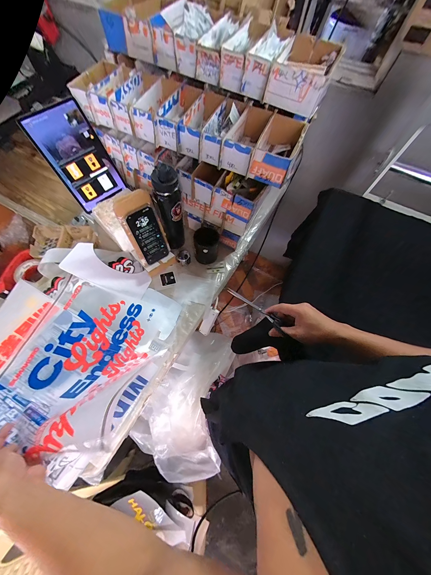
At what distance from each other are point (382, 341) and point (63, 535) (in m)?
0.561

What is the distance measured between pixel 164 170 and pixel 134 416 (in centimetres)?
63.0

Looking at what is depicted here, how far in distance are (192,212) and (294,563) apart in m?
0.749

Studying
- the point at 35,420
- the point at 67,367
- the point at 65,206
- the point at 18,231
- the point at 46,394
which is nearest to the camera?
the point at 35,420

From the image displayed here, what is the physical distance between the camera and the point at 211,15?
24.45 inches

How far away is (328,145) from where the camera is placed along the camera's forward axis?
0.974m

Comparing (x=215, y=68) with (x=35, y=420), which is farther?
(x=215, y=68)

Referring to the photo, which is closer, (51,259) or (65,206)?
(51,259)

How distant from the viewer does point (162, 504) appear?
0.602 metres

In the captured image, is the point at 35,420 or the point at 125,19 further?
the point at 125,19

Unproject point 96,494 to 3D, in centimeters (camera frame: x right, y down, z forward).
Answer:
(-36.8, 64.2, 58.5)

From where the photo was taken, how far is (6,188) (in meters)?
0.884

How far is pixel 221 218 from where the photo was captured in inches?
27.16

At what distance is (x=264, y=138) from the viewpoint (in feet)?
1.924

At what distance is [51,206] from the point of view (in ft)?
2.778

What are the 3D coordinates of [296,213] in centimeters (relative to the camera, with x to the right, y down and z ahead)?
(42.5, -38.0, 115.6)

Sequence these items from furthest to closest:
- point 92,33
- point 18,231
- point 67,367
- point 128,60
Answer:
point 18,231 > point 92,33 > point 128,60 > point 67,367

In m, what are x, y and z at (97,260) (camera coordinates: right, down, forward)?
(-0.381, -0.083, 0.665)

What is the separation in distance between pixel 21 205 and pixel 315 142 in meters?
1.258

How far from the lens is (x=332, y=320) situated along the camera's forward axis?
1.395 ft

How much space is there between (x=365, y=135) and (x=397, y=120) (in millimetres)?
118

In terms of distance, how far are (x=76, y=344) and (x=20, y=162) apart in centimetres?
99.9

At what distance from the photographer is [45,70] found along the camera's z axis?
3.709 feet
